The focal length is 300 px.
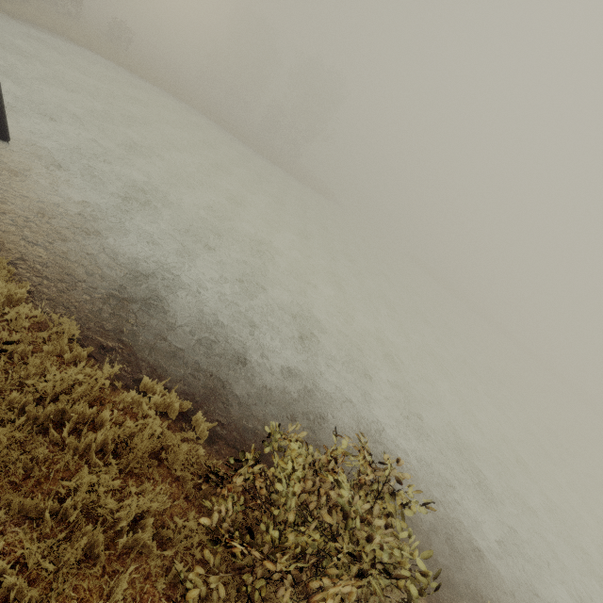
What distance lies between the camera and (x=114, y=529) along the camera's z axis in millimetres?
3439

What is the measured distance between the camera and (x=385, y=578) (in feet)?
9.53

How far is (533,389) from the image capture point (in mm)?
31906

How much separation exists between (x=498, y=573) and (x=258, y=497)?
24.1 ft

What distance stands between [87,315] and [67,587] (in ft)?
13.0

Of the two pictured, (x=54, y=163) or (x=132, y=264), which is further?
(x=54, y=163)

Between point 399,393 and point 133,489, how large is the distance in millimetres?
9593

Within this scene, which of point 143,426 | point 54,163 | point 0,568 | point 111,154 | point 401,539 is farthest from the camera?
point 111,154

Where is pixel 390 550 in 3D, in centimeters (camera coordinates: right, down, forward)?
(79, 221, 267)

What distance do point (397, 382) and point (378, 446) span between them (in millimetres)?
4395

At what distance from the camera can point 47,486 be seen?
341cm

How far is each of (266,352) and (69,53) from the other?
2458 centimetres

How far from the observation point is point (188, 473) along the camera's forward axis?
4246 mm

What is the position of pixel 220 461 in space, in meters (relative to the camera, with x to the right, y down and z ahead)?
(-1.23, 2.45, 4.62)

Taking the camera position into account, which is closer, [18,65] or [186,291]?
[186,291]

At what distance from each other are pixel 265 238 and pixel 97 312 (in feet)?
34.6

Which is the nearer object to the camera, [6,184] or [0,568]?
[0,568]

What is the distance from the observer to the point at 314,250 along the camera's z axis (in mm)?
19875

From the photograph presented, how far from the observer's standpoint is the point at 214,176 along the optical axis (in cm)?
1838

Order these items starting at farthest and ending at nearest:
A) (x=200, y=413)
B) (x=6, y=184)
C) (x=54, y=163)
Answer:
(x=54, y=163) → (x=6, y=184) → (x=200, y=413)

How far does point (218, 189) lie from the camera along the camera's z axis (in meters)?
16.8

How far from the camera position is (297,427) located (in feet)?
12.7
